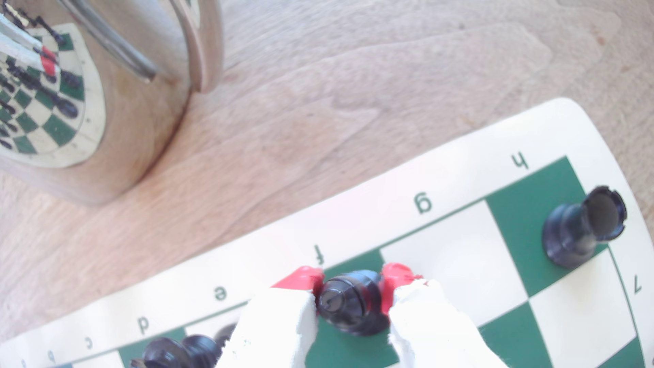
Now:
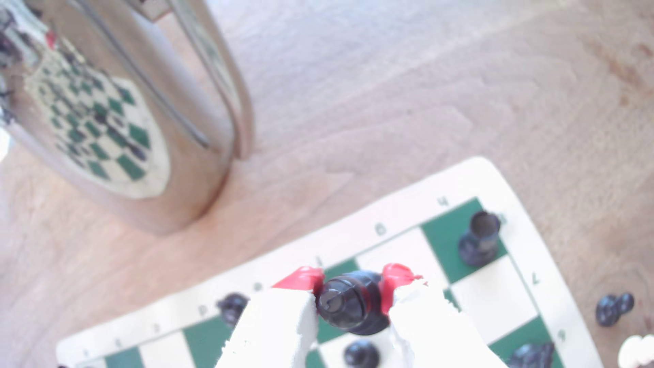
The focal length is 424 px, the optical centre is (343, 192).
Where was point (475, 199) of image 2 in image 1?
[565, 160]
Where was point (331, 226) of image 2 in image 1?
[343, 195]
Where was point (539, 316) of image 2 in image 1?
[636, 339]
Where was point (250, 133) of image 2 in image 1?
[211, 42]
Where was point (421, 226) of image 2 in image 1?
[488, 199]
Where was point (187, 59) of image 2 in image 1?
out of view
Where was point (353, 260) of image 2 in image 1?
[376, 252]
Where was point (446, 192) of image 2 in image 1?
[523, 146]
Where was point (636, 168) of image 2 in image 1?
out of view
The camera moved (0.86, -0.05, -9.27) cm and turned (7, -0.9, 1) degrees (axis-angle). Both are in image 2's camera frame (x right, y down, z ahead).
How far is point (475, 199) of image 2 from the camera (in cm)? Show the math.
Match in image 1: (565, 160)
Lens distortion: too large to triangulate
Depth by eye ≈ 22.3 cm
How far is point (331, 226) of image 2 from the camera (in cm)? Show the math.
Match in image 1: (343, 195)
Lens distortion: small
Corrected for the turn = (343, 195) rotated by (-7, 0.9, -1) degrees = (350, 247)
Shift in y = 247 − 226 = 21 px
Pixels from centre = 247 − 192 = 55 px
Depth = (focal length × move down − pixels from centre × move ahead) / shift = (424 × (-0.05) − 55 × (-9.27)) / 21 = (-21.2 − (-509.85)) / 21 = 488.65 / 21 = 23.3 cm
